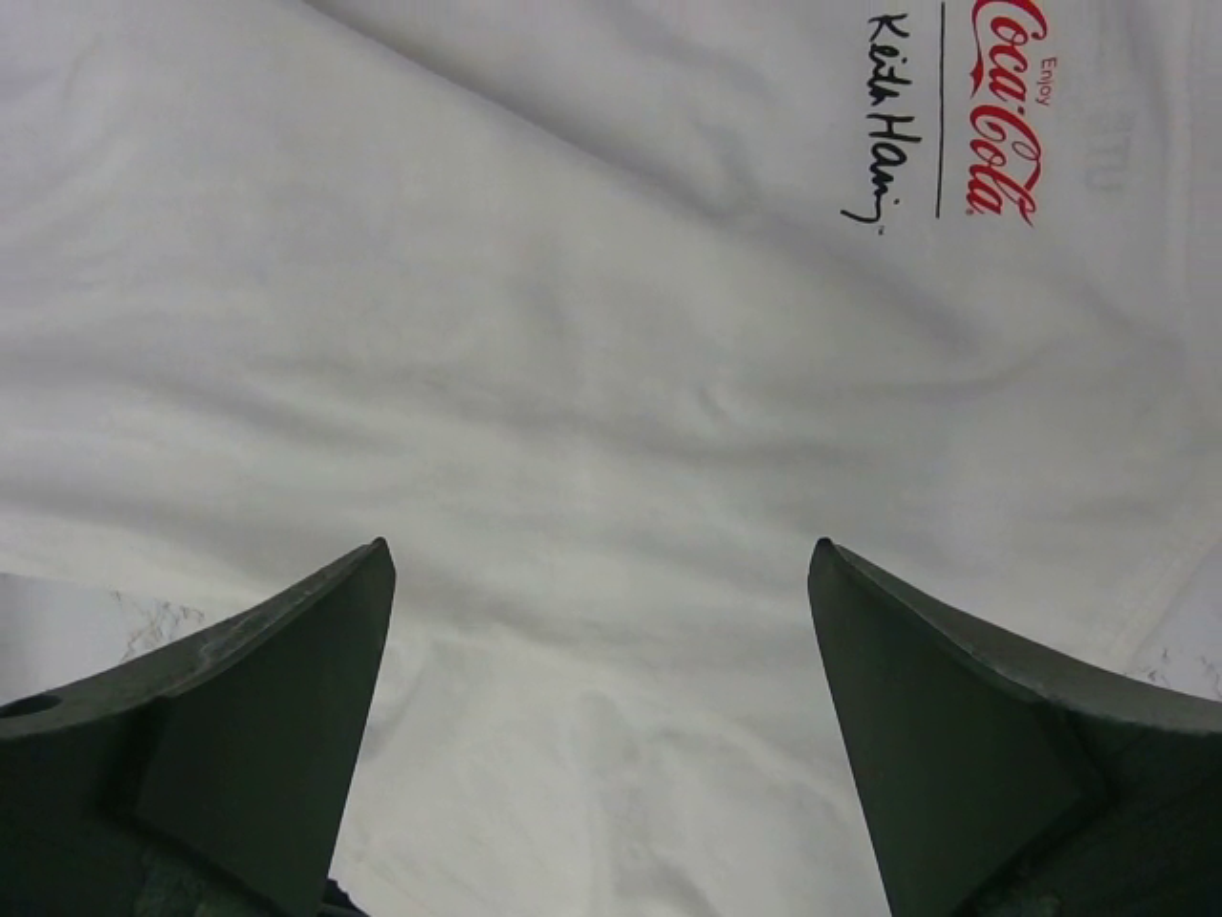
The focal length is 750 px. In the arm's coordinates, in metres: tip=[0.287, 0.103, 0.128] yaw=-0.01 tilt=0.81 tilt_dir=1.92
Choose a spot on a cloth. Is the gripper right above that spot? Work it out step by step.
Cloth: at (541, 295)
Spot straight below the gripper: (715, 481)
Offset right in the picture ≈ -0.063 m
Offset up in the picture ≈ 0.064 m
Picture right, in the arm's axes = (cos(yaw), sin(yaw)) = (cos(-0.01), sin(-0.01)) = (1.000, -0.010)
Picture up, in the arm's axes = (-sin(yaw), cos(yaw)) = (0.010, 1.000)
Move = offset right * picture right + offset up * picture up = -0.063 * (1.000, -0.010) + 0.064 * (0.010, 1.000) = (-0.062, 0.065) m
Goal = tip + move = (0.287, 0.103) + (-0.062, 0.065) = (0.225, 0.168) m
Distance to move = sqrt((-0.062)^2 + 0.065^2) = 0.090 m
Lined up (within 0.02 m)? 0.090 >= 0.02, so no
